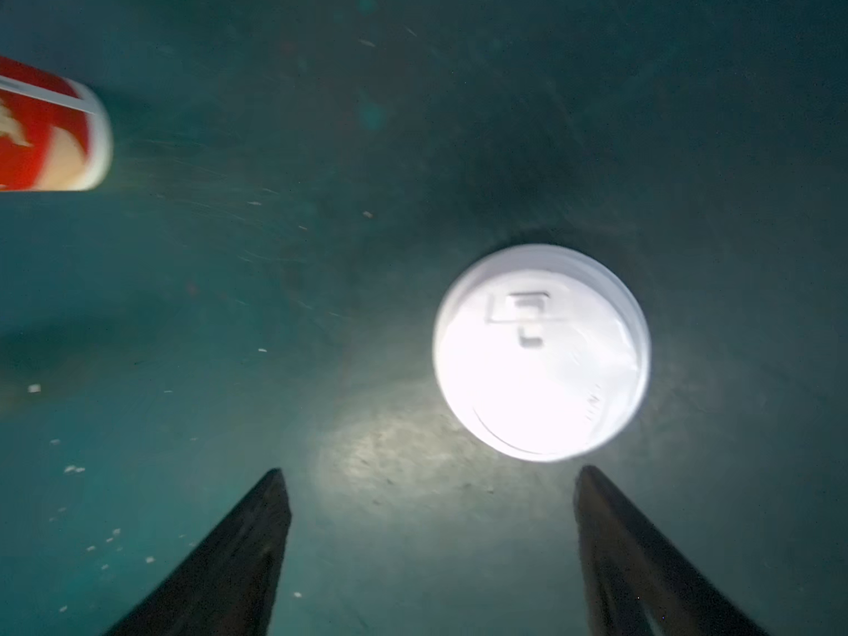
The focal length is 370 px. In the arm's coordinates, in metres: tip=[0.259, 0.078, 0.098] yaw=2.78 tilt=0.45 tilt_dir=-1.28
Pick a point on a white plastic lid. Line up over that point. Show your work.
White plastic lid: at (542, 343)
Spot straight below the gripper: (471, 391)
Offset right in the picture ≈ 0.030 m
Offset up in the picture ≈ 0.023 m
Picture right, in the arm's axes = (cos(yaw), sin(yaw)) = (cos(2.78), sin(2.78)) = (-0.935, 0.354)
Picture up, in the arm's axes = (-sin(yaw), cos(yaw)) = (-0.354, -0.935)
Move = offset right × picture right + offset up × picture up = 0.030 × (-0.935, 0.354) + 0.023 × (-0.354, -0.935) = (-0.036, -0.011) m
New position = tip + move = (0.259, 0.078) + (-0.036, -0.011) = (0.223, 0.067) m
Length of the move = √((-0.036)² + (-0.011)²) = 0.038 m
Already lined up (within 0.02 m)? 0.038 ≥ 0.02, so no
